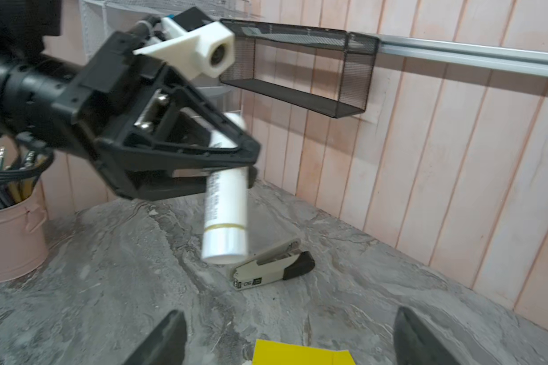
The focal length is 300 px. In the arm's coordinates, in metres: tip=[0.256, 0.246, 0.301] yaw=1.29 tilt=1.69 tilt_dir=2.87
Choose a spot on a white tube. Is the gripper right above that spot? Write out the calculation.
White tube: at (226, 216)
Where the gripper would land: below the picture
Error right in the picture ~ -0.033 m
Error up in the picture ~ 0.078 m
Picture right, in the arm's axes = (cos(yaw), sin(yaw)) = (cos(1.29), sin(1.29)) = (0.277, 0.961)
Picture up, in the arm's axes = (-sin(yaw), cos(yaw)) = (-0.961, 0.277)
Move = error right * picture right + error up * picture up = -0.033 * (0.277, 0.961) + 0.078 * (-0.961, 0.277) = (-0.084, -0.010) m
New position = tip + move = (0.256, 0.246) + (-0.084, -0.010) = (0.172, 0.236) m
Length of the move = sqrt((-0.084)**2 + (-0.010)**2) = 0.085 m
Lined up (within 0.02 m)? 0.085 >= 0.02, so no
